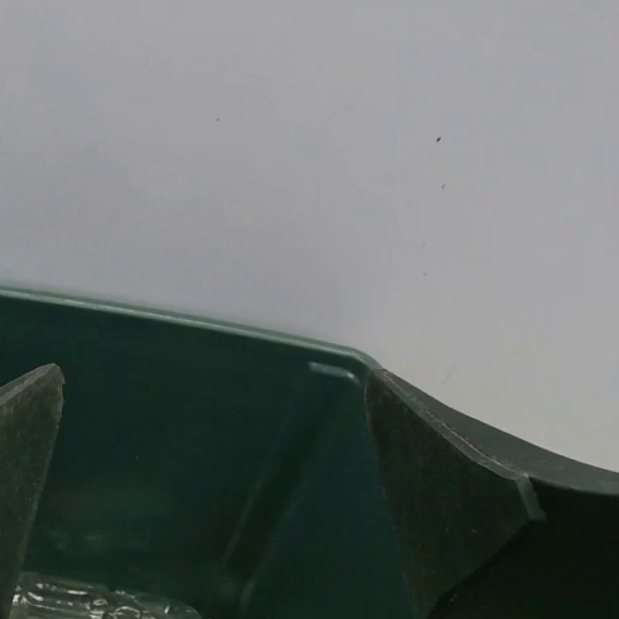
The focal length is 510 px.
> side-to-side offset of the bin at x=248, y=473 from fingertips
right by 0.6 inches
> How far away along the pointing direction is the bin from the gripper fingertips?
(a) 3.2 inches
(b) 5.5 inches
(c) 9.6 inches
a
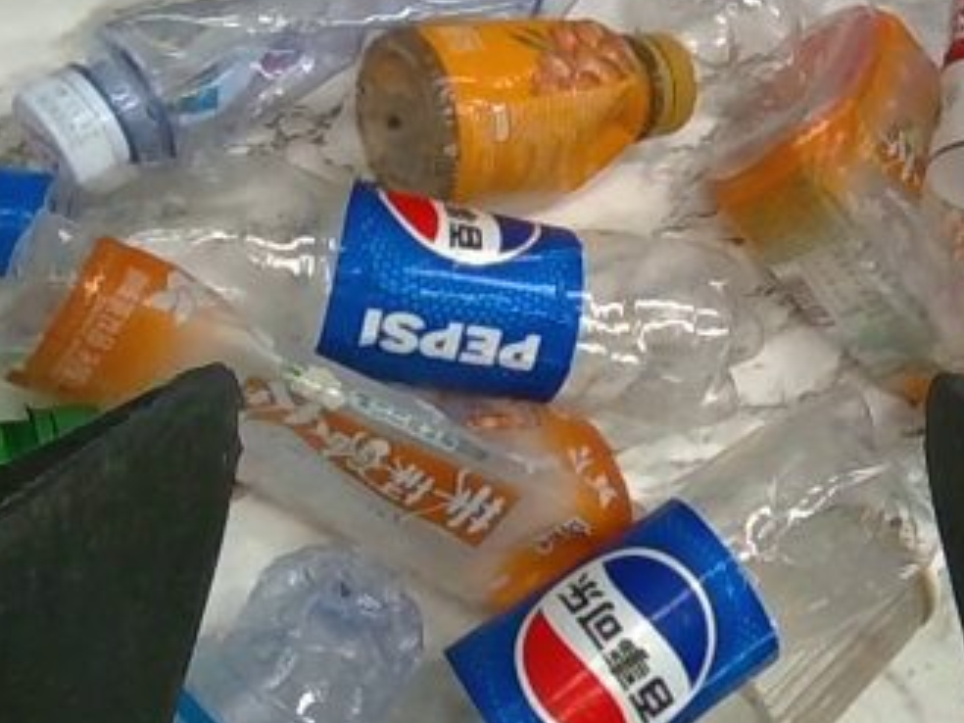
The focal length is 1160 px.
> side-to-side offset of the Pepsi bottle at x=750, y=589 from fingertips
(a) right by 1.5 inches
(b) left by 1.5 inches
a
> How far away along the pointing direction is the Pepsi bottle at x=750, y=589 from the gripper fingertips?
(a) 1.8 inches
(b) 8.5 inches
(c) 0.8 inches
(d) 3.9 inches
a
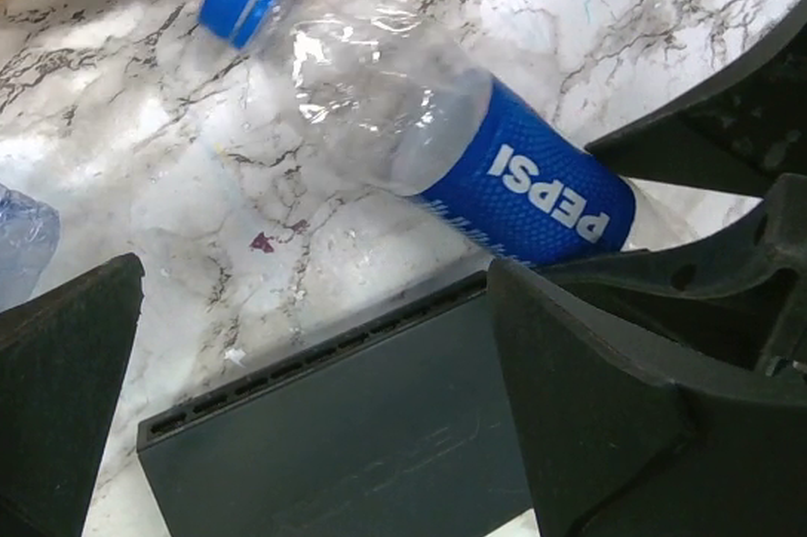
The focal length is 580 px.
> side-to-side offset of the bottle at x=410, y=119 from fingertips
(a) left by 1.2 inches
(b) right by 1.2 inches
b
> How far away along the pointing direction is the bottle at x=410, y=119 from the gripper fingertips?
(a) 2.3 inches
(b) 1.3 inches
a
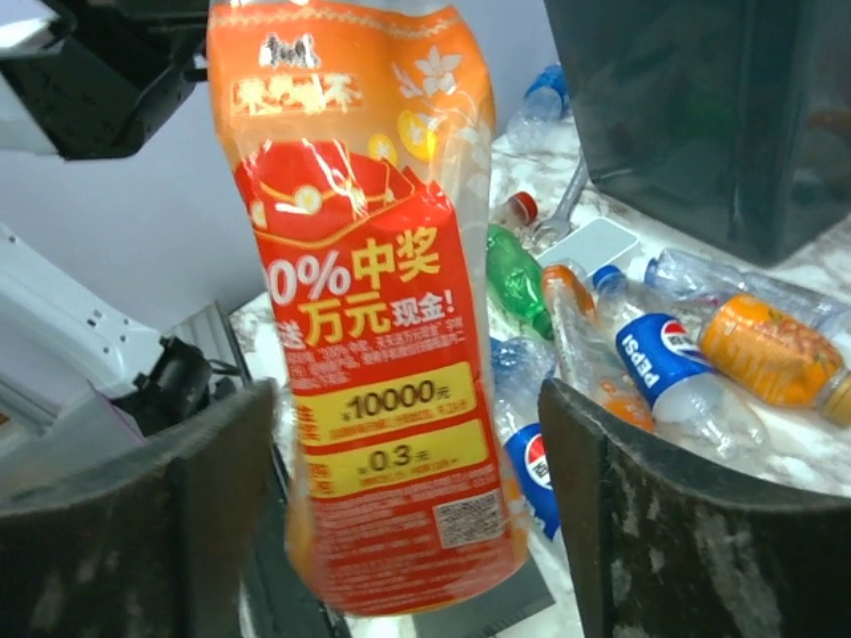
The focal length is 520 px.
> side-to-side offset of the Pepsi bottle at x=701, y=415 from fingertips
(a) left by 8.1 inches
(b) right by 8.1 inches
b
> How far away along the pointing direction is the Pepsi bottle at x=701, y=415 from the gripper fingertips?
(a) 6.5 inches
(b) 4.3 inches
b
